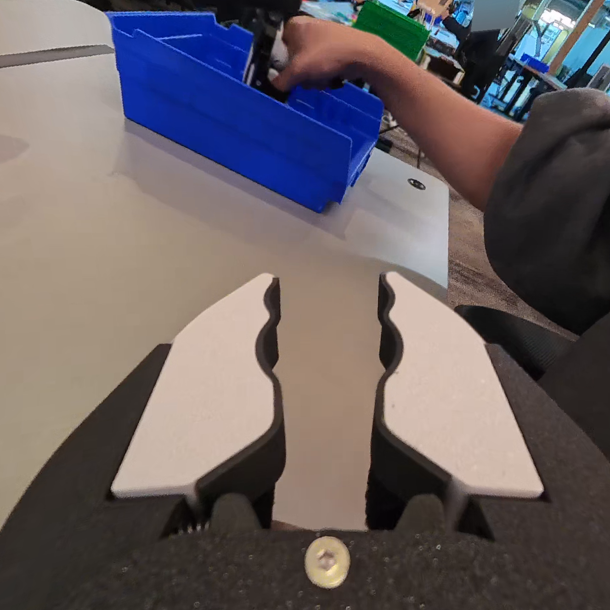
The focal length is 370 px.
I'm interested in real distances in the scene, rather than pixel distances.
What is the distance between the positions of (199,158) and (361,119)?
252 millimetres

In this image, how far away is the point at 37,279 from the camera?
0.901 feet

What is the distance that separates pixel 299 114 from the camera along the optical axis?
379mm

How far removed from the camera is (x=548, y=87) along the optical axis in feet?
12.803

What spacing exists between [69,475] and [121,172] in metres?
0.388

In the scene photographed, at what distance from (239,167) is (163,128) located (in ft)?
0.327

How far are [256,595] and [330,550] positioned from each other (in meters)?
0.011

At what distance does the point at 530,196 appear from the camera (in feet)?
1.282

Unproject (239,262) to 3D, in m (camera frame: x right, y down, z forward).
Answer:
(-0.059, -0.041, 0.352)

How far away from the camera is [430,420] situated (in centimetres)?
7.1

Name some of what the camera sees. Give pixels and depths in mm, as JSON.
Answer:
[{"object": "grey table", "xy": [35, 292], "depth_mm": 267}]

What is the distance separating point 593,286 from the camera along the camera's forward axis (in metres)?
0.357

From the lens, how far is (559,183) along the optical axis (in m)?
0.374

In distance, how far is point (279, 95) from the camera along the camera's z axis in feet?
1.614

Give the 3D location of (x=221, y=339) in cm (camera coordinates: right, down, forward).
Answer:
(-2.0, 0.9, 9.6)
